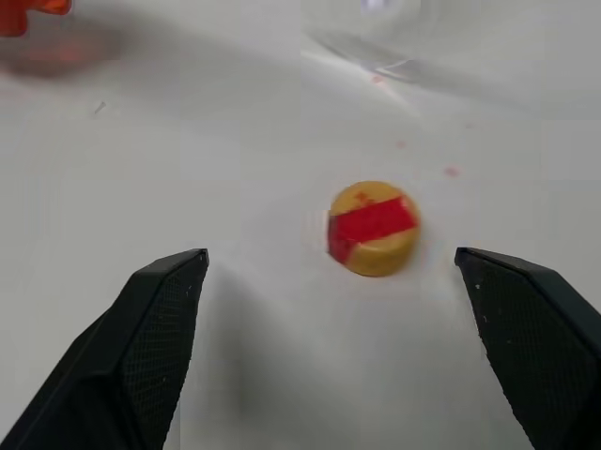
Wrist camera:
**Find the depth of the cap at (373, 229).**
Its depth is about 11.3 cm.

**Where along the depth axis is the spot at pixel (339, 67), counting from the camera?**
Roughly 18.9 cm.

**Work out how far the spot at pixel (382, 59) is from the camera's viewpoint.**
The camera is 19.0 cm from the spot at pixel (382, 59).

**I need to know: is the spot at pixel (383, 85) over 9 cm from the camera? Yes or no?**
yes

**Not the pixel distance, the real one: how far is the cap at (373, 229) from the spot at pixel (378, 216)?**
0.5 cm or so.

